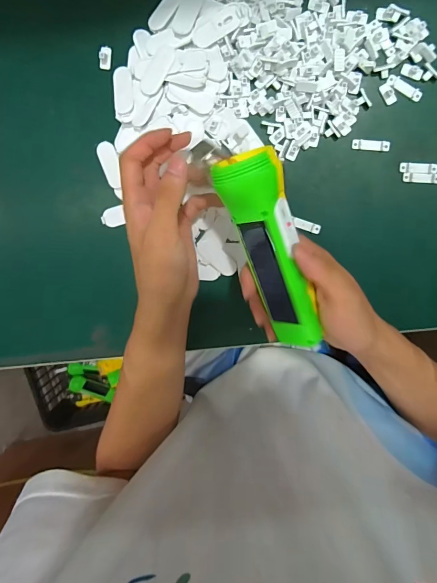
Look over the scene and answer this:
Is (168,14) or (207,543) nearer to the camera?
(207,543)

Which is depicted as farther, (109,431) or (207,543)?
(109,431)

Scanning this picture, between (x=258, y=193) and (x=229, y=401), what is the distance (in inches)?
9.74

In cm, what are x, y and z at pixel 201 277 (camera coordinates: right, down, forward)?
(-1.7, -1.8, 37.7)

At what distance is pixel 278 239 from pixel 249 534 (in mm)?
204

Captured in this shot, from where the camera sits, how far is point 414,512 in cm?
25.2

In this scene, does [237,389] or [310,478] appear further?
[237,389]

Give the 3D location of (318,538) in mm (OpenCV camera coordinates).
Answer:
(65, 153, 242)

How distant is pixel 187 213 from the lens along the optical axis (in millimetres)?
321

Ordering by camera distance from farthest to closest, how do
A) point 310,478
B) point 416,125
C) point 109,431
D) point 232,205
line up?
point 109,431, point 416,125, point 310,478, point 232,205

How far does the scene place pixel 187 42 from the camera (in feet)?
1.01

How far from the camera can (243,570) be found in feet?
0.80

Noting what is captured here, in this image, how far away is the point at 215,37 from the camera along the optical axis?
0.989 feet

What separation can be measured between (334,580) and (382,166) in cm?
32.4

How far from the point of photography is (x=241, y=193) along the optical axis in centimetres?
23.8

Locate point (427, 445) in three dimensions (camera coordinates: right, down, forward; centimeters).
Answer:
(19.0, 13.6, 32.2)

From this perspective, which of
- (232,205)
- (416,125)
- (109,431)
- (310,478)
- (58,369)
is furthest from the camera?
(58,369)

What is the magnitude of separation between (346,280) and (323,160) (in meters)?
0.15

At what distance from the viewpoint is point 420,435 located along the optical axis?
33.4 cm

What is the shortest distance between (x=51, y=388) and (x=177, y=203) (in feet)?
4.00

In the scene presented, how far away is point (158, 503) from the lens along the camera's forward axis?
305 millimetres

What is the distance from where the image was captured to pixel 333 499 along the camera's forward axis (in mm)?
257

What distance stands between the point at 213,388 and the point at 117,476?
0.12m
